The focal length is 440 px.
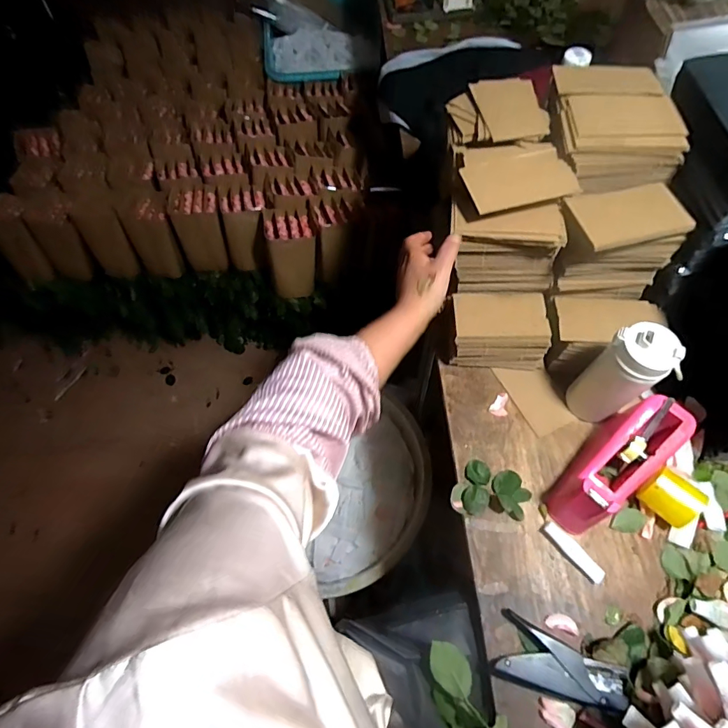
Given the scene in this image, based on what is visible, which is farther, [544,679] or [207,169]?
[207,169]

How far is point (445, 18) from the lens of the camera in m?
1.195

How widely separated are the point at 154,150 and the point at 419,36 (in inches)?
34.46

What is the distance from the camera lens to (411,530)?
3.369ft

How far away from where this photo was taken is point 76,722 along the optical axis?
0.150 metres

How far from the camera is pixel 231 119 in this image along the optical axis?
1.485 meters

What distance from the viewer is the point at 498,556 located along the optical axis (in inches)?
23.51

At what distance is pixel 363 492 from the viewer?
107.9 cm

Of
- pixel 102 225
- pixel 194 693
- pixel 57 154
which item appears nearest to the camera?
pixel 194 693

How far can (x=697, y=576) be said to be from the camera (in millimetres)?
565

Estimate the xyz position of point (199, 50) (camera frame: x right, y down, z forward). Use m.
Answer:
(-0.637, -1.218, 1.707)

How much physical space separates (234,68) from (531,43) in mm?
1090

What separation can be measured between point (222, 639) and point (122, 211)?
1.365 metres

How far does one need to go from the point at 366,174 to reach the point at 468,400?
93.2 cm

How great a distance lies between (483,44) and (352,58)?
0.713 meters

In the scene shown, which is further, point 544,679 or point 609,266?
point 609,266

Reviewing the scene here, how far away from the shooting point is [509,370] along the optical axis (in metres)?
0.721

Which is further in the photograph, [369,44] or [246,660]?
[369,44]

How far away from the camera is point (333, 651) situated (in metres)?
0.277

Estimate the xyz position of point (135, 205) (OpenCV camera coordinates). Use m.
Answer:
(-0.666, -0.462, 1.282)

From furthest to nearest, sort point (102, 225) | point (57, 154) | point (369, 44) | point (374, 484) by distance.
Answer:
point (369, 44)
point (57, 154)
point (102, 225)
point (374, 484)

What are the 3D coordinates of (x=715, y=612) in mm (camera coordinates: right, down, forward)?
(427, 302, 534)

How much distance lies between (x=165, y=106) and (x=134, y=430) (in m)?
1.221
